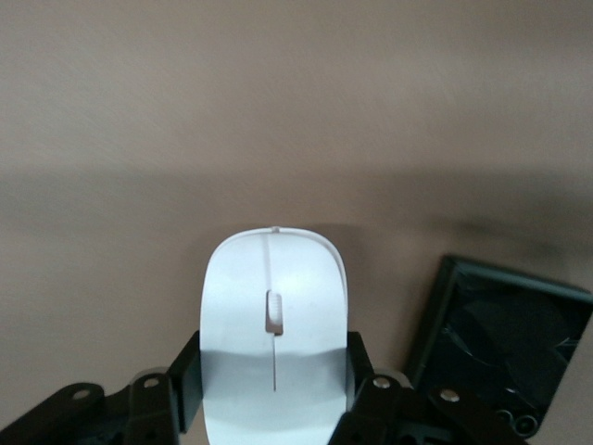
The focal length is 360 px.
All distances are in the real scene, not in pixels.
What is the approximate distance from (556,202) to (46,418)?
21.6 cm

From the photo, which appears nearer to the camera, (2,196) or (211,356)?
(211,356)

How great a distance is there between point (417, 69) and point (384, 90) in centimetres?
1.7

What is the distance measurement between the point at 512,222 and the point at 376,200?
0.223 feet

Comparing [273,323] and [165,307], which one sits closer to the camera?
[273,323]

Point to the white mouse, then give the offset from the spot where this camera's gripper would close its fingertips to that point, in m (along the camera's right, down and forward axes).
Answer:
[274,314], offset (0.001, -0.030, -0.034)

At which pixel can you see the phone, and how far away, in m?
[500,334], 0.170 m

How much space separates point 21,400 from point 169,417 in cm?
15.1

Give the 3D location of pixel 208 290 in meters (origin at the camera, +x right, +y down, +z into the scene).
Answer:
(-0.033, 0.023, 0.131)

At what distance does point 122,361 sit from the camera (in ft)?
0.596

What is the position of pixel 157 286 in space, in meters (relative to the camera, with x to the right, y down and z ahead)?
(-0.069, 0.029, 0.175)

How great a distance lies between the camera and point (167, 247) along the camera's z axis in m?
0.171

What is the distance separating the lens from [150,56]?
0.155 metres

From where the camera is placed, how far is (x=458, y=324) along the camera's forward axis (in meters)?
0.168

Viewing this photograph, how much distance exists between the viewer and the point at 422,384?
173 millimetres

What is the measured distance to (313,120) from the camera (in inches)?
6.38

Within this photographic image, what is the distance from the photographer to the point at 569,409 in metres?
0.193

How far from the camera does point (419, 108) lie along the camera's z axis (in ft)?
0.532
